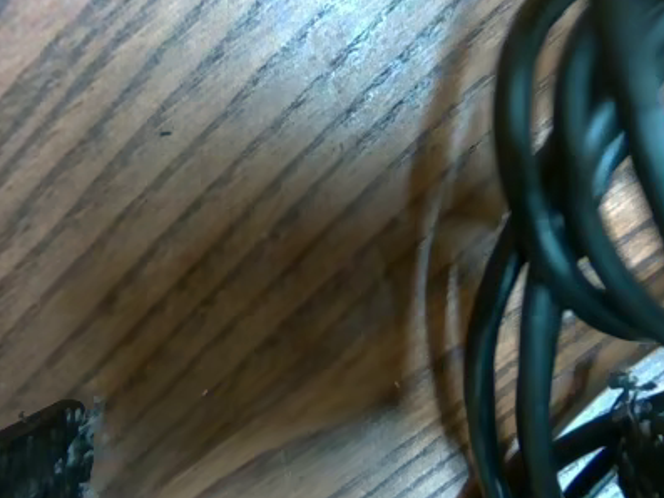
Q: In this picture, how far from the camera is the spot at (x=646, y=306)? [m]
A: roughly 0.076 meters
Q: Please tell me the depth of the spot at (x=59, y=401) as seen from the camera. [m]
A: roughly 0.099 meters
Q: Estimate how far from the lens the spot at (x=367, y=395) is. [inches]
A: roughly 4.2 inches
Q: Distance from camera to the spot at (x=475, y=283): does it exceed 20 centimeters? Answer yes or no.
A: no
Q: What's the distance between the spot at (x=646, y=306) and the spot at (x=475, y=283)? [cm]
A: roughly 3.3 centimeters
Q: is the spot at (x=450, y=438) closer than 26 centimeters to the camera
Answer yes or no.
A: yes
